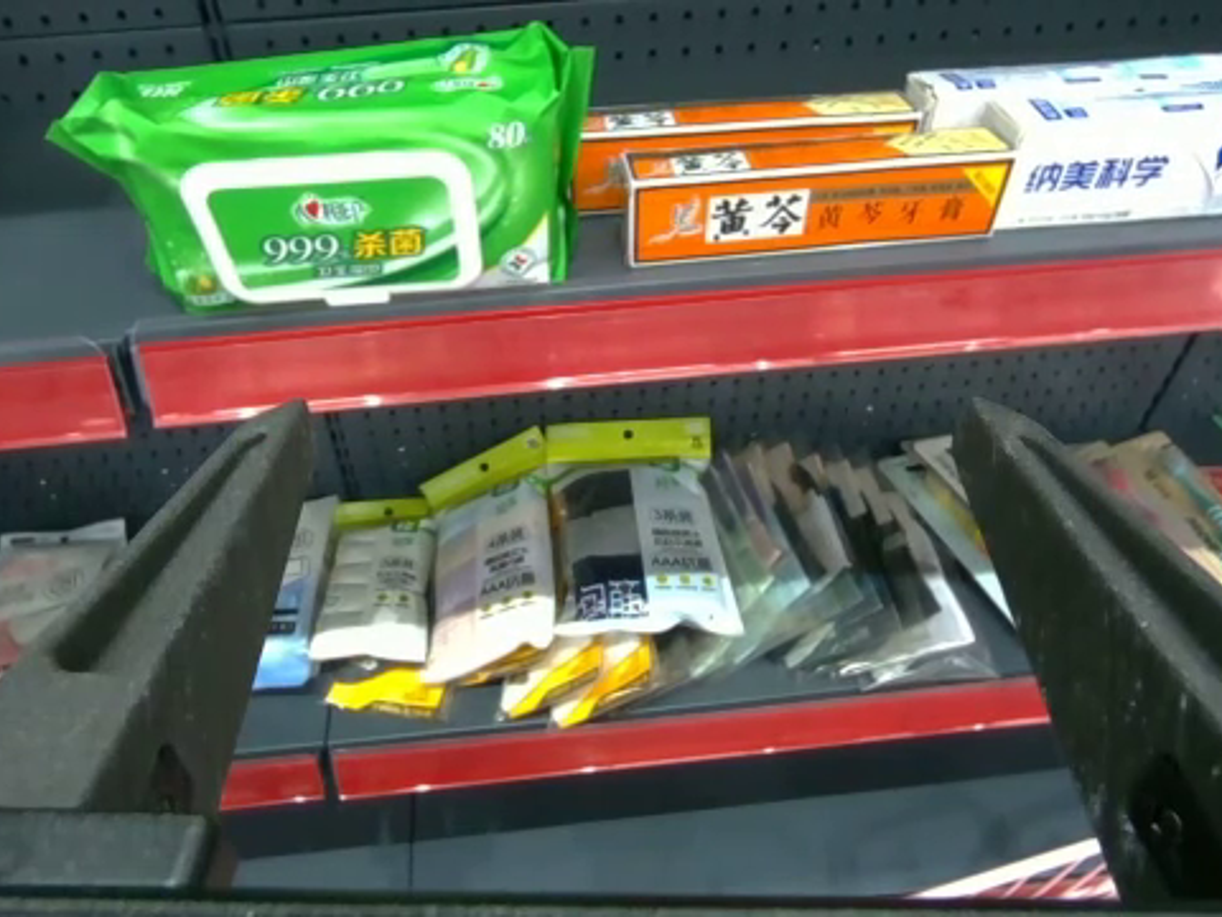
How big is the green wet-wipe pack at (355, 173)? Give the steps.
Real size ≈ 18.7 cm
Endpoints: (133, 200), (576, 148)
Size in pixels = √((576 − 133)² + (200 − 148)²) = 446 px
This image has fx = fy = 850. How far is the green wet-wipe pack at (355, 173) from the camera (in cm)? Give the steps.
Distance = focal length × real size / size in pixels = 850 × 18.7 / 446 = 35.6 cm
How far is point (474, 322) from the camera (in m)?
0.396
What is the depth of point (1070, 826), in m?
0.984
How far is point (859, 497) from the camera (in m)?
0.812
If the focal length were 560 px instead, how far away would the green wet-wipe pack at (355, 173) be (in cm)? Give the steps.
Distance = focal length × real size / size in pixels = 560 × 18.7 / 446 = 23.5 cm
